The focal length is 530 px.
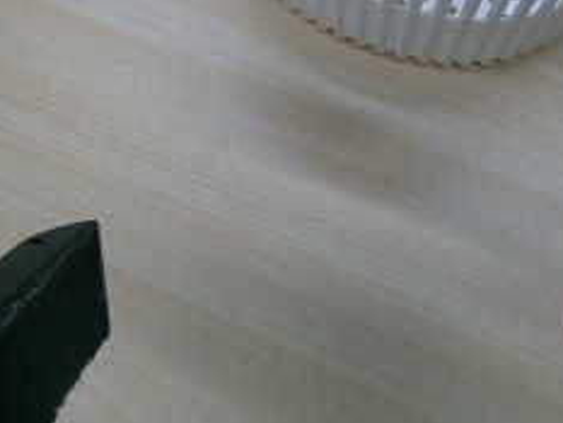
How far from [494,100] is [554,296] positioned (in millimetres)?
70

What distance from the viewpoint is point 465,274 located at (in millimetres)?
166

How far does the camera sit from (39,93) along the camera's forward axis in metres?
0.196

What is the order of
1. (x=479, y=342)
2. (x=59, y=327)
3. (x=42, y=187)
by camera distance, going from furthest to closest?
(x=42, y=187)
(x=479, y=342)
(x=59, y=327)

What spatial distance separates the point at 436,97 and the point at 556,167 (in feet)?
0.155

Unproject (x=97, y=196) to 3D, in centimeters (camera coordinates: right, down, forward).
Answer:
(-6.3, -0.5, 18.2)

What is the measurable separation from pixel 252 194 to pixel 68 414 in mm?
89

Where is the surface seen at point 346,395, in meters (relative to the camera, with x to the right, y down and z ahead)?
(0.020, 0.055, 0.157)

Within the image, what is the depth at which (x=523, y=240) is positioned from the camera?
168mm

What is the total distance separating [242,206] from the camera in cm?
17.7

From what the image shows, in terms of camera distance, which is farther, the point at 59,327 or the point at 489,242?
the point at 489,242

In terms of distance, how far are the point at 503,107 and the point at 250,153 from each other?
9.1 cm

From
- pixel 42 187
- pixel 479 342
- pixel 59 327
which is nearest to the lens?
pixel 59 327

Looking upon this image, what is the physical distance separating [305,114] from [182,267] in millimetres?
68

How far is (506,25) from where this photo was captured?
0.534ft

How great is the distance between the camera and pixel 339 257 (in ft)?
0.559

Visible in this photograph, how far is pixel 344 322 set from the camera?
16.4cm

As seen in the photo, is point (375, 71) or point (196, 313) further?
point (375, 71)

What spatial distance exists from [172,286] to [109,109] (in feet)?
0.229

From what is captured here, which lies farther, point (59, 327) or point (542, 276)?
point (542, 276)

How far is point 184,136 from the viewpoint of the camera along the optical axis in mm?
187

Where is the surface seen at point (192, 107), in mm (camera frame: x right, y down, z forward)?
(-32, -37, 190)

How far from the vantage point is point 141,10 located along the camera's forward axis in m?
0.204
